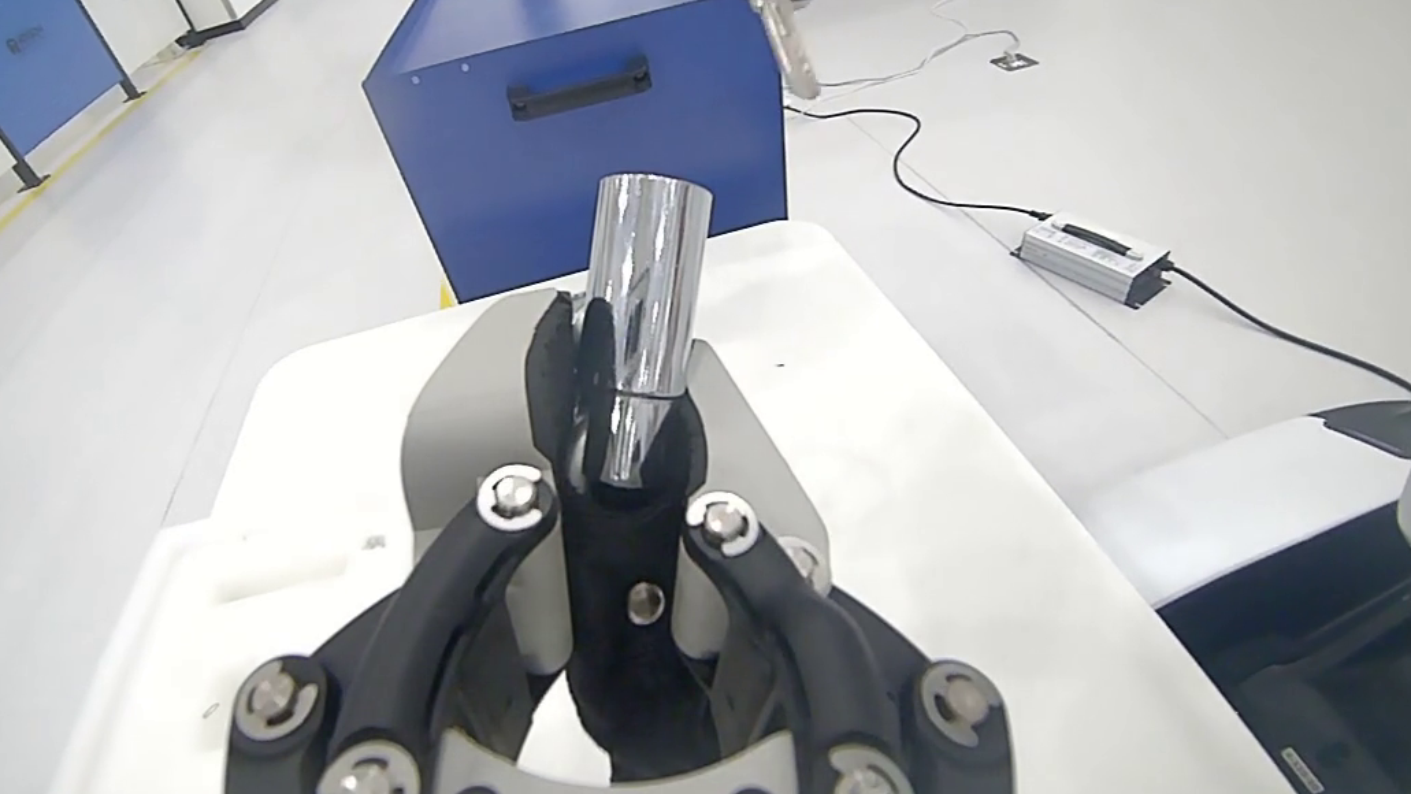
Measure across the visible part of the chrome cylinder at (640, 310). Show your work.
Physical size ≈ 5.0 cm
Opposite edges: (618, 486), (658, 177)
Apparent size = sqrt((658 - 618)^2 + (486 - 177)^2) = 312 px
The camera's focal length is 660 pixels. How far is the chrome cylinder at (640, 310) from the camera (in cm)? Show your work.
Depth = focal length * physical size / apparent size = 660 * 5.0 / 312 = 10.6 cm
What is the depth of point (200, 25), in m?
5.48
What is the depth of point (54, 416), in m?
1.77
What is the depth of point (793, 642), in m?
0.07
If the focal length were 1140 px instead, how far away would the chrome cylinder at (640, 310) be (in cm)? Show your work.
Depth = focal length * physical size / apparent size = 1140 * 5.0 / 312 = 18.3 cm
